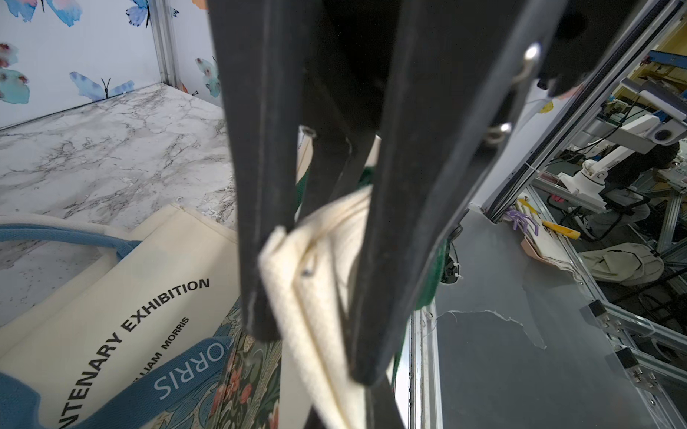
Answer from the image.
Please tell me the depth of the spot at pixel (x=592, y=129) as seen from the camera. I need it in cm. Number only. 56.5
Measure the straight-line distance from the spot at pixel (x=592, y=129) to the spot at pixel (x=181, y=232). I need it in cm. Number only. 86.4
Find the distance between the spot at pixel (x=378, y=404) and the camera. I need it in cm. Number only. 6.4
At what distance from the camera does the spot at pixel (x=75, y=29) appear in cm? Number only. 51.1
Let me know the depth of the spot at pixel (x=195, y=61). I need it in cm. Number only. 70.0
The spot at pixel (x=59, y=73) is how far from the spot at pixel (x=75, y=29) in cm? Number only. 8.8
